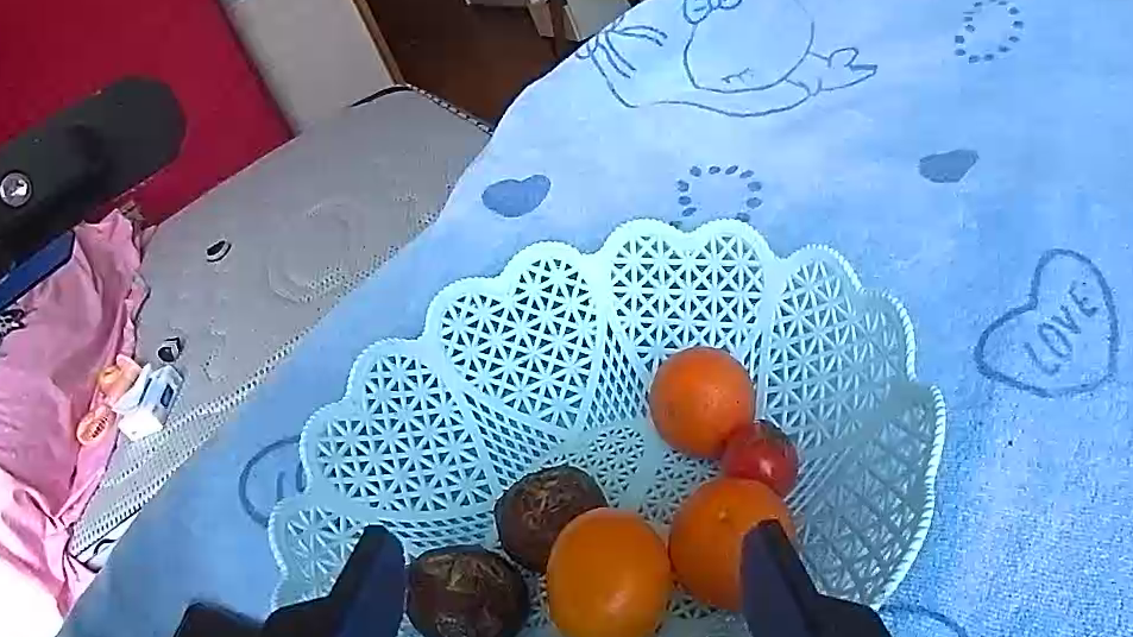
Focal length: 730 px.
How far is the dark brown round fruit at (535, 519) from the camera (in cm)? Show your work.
Real size ≈ 3.8 cm
Opposite edges: (506, 552), (581, 470)
Apparent size = √((581 − 506)² + (552 − 470)²) = 111 px
Depth = focal length × real size ÷ apparent size = 730 × 3.8 ÷ 111 = 25.0 cm
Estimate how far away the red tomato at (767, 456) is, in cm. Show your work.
Real size ≈ 2.5 cm
Opposite edges: (728, 440), (798, 469)
Apparent size = √((798 − 728)² + (469 − 440)²) = 76 px
Depth = focal length × real size ÷ apparent size = 730 × 2.5 ÷ 76 = 24.0 cm
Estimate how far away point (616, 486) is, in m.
0.266
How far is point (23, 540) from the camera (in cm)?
92.5
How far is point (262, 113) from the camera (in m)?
3.018
